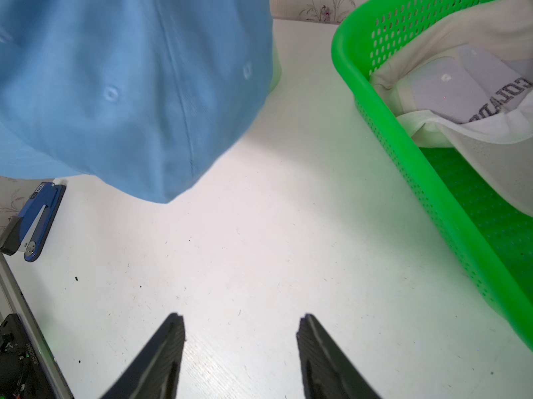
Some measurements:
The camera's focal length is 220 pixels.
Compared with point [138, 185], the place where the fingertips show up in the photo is lower.
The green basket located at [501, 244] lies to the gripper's right.
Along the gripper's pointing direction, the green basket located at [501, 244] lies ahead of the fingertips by 0.12 metres.
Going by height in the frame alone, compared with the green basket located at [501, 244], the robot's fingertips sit lower.
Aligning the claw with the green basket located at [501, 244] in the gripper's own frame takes 0.26 metres right and 0.05 metres down.
